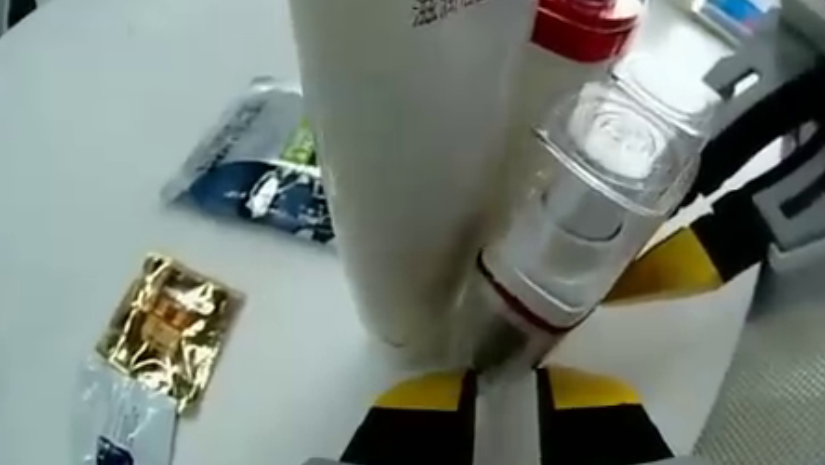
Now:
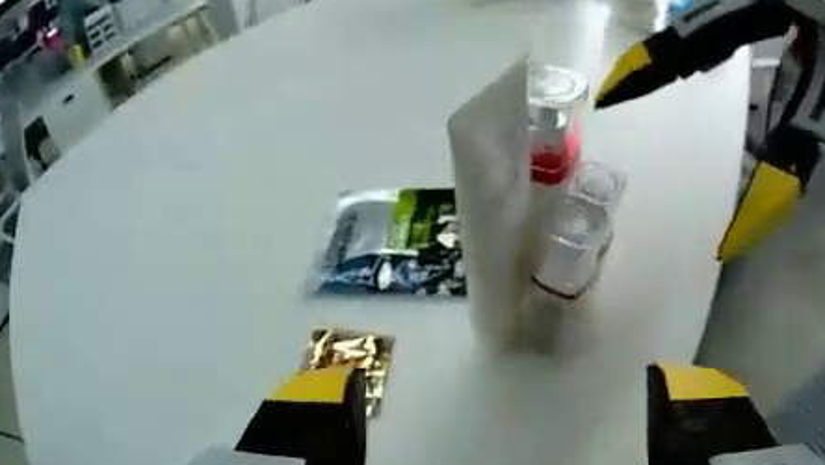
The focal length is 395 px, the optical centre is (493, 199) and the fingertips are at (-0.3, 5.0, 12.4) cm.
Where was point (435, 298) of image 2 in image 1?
[319, 248]
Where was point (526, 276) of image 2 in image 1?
[470, 254]
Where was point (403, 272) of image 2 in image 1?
[290, 198]
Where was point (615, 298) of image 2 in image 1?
[607, 335]
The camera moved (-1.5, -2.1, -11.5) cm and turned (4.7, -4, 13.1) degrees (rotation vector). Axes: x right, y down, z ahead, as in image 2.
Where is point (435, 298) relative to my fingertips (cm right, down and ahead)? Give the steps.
Match in image 1: (319, 248)
Lens distortion: too large to triangulate
Depth: about 28.5 cm
Right of the camera: about -4.3 cm
Down from the camera: about 7.3 cm
From the fingertips = (right, down, depth) - fingertips = (-4.3, 7.3, 28.5) - (-0.3, 5.0, 12.4) = (-4.0, 2.3, 16.1) cm
Between the fingers? no
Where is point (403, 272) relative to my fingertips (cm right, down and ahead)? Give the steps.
Match in image 1: (290, 198)
Lens distortion: too large to triangulate
Depth: about 29.9 cm
Right of the camera: about -7.0 cm
Down from the camera: about 5.7 cm
From the fingertips = (right, down, depth) - fingertips = (-7.0, 5.7, 29.9) - (-0.3, 5.0, 12.4) = (-6.7, 0.7, 17.5) cm
Between the fingers? no
